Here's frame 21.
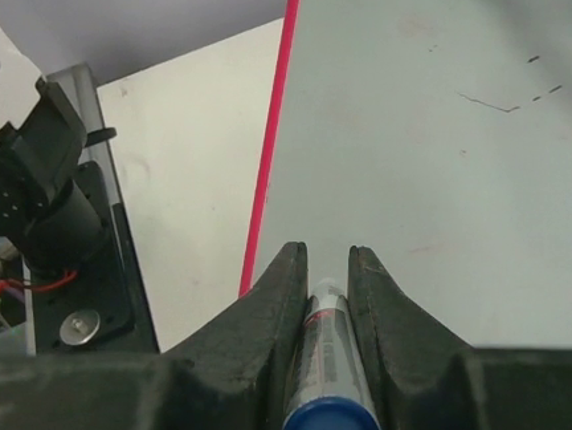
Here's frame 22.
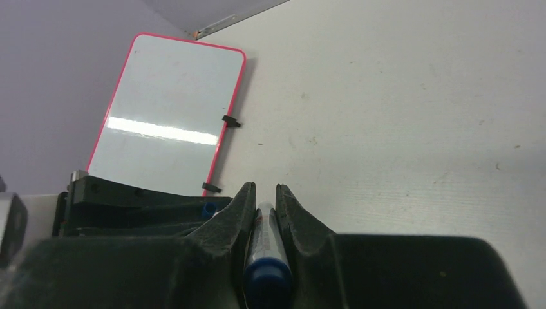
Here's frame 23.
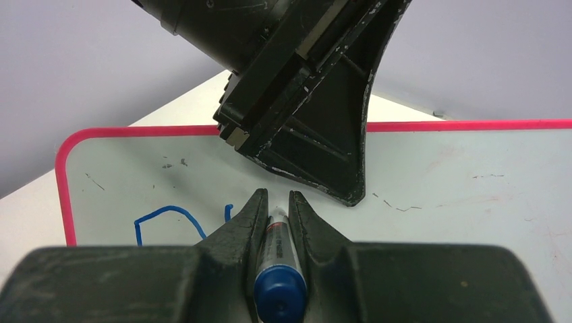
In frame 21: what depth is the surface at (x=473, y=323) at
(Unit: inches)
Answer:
8.9
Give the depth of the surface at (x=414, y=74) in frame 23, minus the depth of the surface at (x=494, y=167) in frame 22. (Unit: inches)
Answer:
12.7
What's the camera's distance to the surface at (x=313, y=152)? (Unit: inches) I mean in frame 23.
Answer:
5.9
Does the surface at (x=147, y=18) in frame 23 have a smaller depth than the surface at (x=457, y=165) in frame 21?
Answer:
no
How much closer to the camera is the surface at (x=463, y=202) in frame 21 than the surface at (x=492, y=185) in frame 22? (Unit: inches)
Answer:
3.6
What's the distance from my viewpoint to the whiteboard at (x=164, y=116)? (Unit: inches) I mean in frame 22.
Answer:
25.2
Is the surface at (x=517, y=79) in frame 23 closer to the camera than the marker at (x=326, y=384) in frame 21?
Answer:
no
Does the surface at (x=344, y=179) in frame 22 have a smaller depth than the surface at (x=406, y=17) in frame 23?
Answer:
yes
